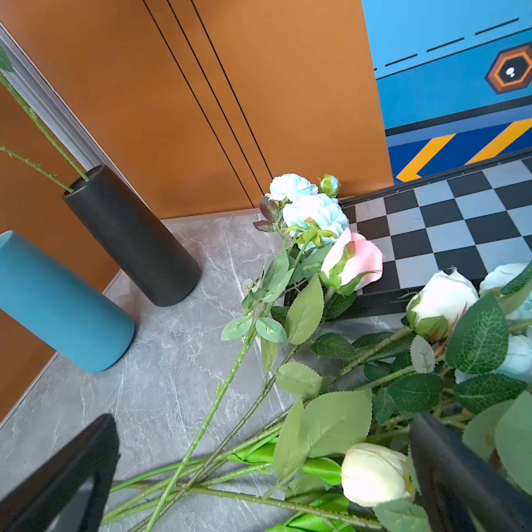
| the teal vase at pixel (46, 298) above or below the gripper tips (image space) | above |
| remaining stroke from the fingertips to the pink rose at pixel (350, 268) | 185mm |
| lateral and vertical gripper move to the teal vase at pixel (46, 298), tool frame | left: 279mm, then down: 123mm |
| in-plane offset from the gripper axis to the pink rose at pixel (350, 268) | right: 80mm, then down: 44mm |
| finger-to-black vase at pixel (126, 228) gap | 374mm |
